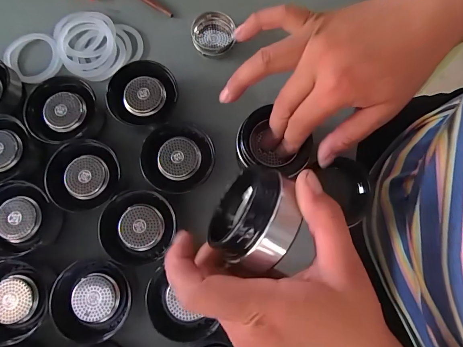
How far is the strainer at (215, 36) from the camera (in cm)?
32.8
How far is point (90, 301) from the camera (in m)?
0.262
